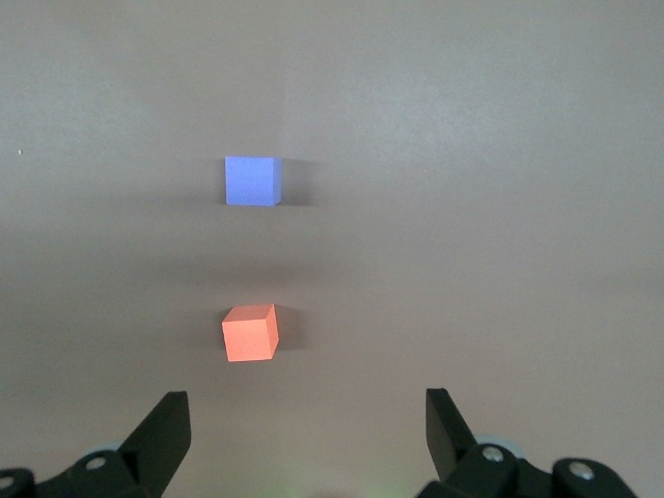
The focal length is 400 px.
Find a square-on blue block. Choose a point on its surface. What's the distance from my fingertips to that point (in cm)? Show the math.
Where the fingertips would meet: at (308, 396), depth ≈ 16.4 cm
Square-on blue block: at (252, 176), depth ≈ 49.5 cm
Forward = object depth - fingertip depth = 49.5 - 16.4 = 33.1 cm
Right of the fingertips ≈ -9.0 cm
Down from the fingertips ≈ -15.1 cm
Distance = √(forward² + right² + down²) = √(33.1² + (-9.0)² + (-15.1)²) = 37.5 cm
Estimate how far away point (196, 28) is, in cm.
51.0
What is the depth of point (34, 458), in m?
0.684
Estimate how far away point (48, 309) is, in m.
0.615
